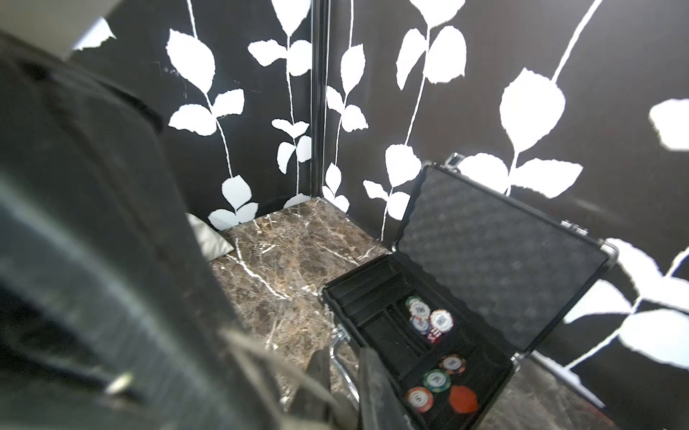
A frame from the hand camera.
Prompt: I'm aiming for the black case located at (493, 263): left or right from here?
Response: right

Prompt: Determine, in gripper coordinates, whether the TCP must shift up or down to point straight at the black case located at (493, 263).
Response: down

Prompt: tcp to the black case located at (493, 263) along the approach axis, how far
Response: 27.5 cm

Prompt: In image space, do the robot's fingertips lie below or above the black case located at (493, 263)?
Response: below

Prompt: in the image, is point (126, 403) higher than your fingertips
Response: no

